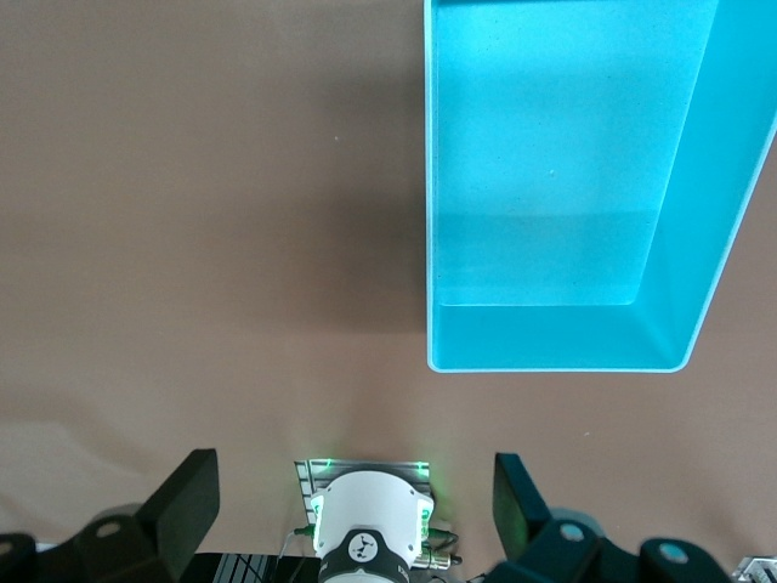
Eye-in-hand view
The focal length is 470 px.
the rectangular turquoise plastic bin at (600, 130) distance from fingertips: 38.4 cm.
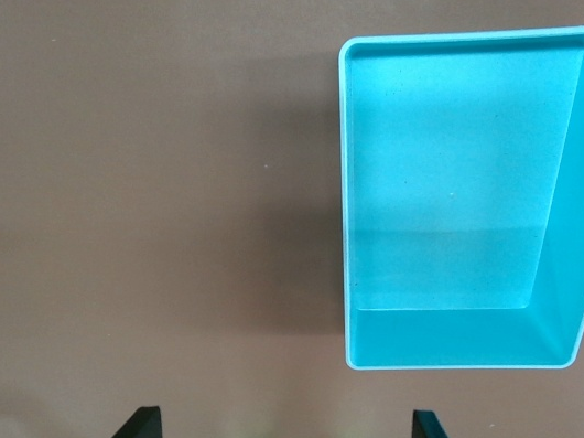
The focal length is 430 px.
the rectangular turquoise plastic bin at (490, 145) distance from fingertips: 38.3 cm.
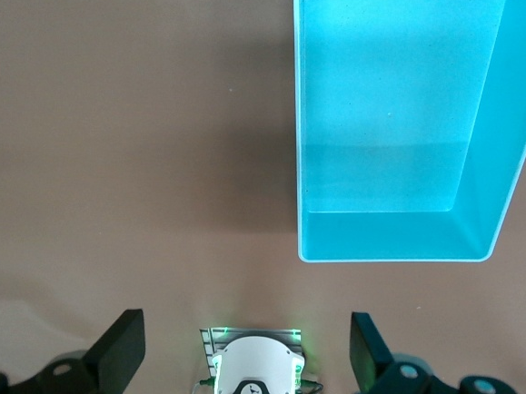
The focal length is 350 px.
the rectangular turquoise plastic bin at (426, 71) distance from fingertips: 38.2 cm.
